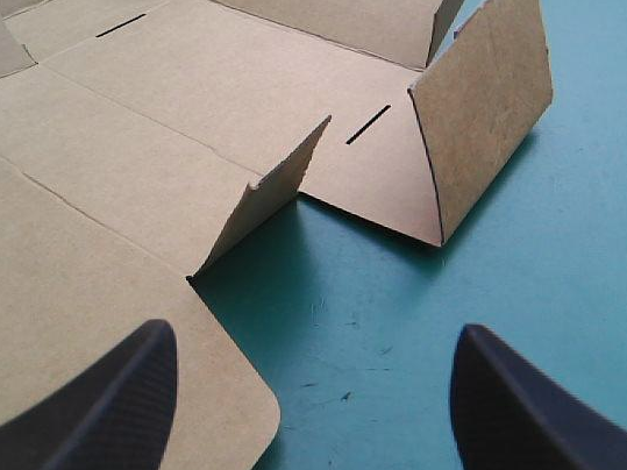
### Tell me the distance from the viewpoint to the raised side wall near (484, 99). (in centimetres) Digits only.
34.3

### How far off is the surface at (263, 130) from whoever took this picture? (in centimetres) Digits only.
42.6

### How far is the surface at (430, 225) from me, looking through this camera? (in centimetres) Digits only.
35.8

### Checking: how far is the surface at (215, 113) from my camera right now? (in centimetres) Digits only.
44.1

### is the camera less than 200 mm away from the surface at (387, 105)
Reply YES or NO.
NO

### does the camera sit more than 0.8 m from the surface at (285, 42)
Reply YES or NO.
NO

